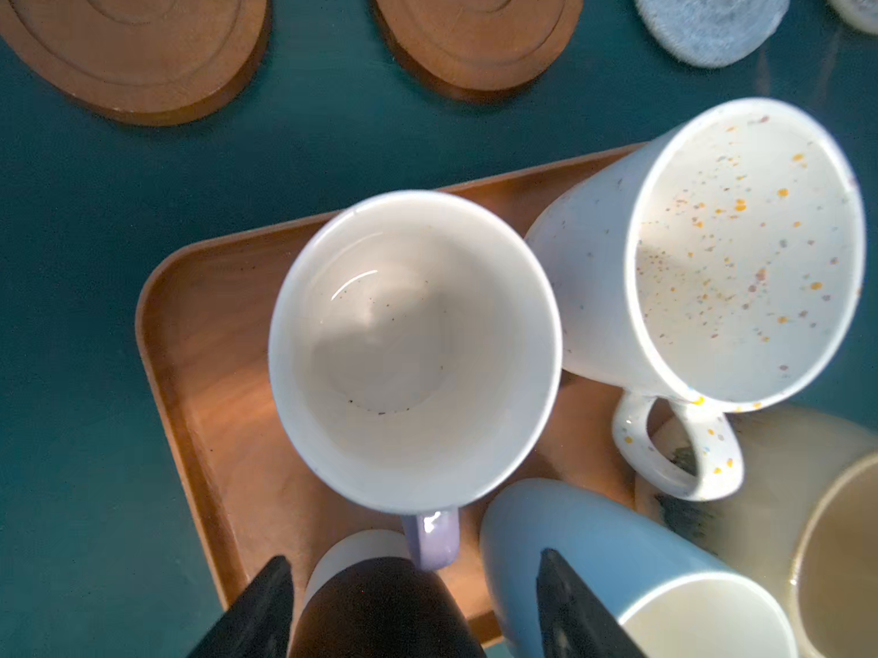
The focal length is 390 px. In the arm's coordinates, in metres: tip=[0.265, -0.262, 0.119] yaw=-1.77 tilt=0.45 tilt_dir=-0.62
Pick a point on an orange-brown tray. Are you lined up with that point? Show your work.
Orange-brown tray: pixel (264, 507)
Spot straight below the gripper: (368, 438)
Gap right in the image ≈ -0.050 m
Gap up in the image ≈ -0.029 m
Image right, in the arm's axes = (cos(yaw), sin(yaw)) = (cos(-1.77), sin(-1.77)) = (-0.198, -0.980)
Image up, in the arm's axes = (-sin(yaw), cos(yaw)) = (0.980, -0.198)
Move = gap right × image right + gap up × image up = -0.050 × (-0.198, -0.980) + (-0.029) × (0.980, -0.198) = (-0.019, 0.055) m
New position = tip + move = (0.265, -0.262) + (-0.019, 0.055) = (0.246, -0.207) m
Distance to move = √((-0.019)² + 0.055²) = 0.058 m
Lined up (within 0.02 m)? 0.058 ≥ 0.02, so no
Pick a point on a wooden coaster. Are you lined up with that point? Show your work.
Wooden coaster: pixel (144, 40)
Spot straight below the gripper: (368, 438)
Gap right in the image ≈ -0.091 m
Gap up in the image ≈ 0.165 m
Image right, in the arm's axes = (cos(yaw), sin(yaw)) = (cos(-1.77), sin(-1.77)) = (-0.198, -0.980)
Image up, in the arm's axes = (-sin(yaw), cos(yaw)) = (0.980, -0.198)
Move = gap right × image right + gap up × image up = -0.091 × (-0.198, -0.980) + 0.165 × (0.980, -0.198) = (0.180, 0.057) m
New position = tip + move = (0.265, -0.262) + (0.180, 0.057) = (0.445, -0.205) m
Distance to move = √(0.180² + 0.057²) = 0.189 m
Lined up (within 0.02 m)? 0.189 ≥ 0.02, so no
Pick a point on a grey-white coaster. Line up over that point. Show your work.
Grey-white coaster: pixel (709, 11)
Spot straight below the gripper: (368, 438)
Gap right in the image ≈ 0.183 m
Gap up in the image ≈ 0.209 m
Image right, in the arm's axes = (cos(yaw), sin(yaw)) = (cos(-1.77), sin(-1.77)) = (-0.198, -0.980)
Image up, in the arm's axes = (-sin(yaw), cos(yaw)) = (0.980, -0.198)
Move = gap right × image right + gap up × image up = 0.183 × (-0.198, -0.980) + 0.209 × (0.980, -0.198) = (0.169, -0.221) m
New position = tip + move = (0.265, -0.262) + (0.169, -0.221) = (0.434, -0.483) m
Distance to move = √(0.169² + (-0.221)²) = 0.278 m
Lined up before the move (within 0.02 m)? 0.278 ≥ 0.02, so no
